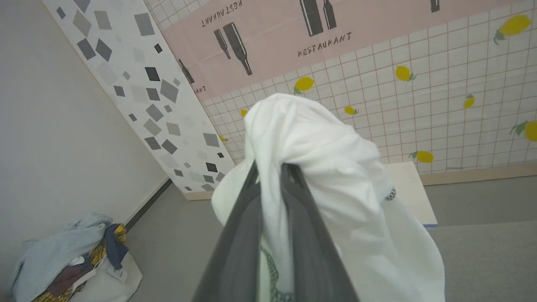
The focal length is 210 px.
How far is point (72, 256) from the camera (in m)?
0.771
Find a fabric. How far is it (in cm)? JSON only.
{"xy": [51, 253], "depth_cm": 75.1}
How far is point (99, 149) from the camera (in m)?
1.270
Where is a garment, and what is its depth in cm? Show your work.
Pixel: (116, 248)
Edges: (112, 225), (120, 269)
Size in the image = √((120 − 112)² + (269 − 225)²) = 45 px
Physical size ≈ 20.1 cm
Distance = focal length × physical size ÷ size in the image = 210 × 20.1 ÷ 45 = 93.8 cm
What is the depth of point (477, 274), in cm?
28.2
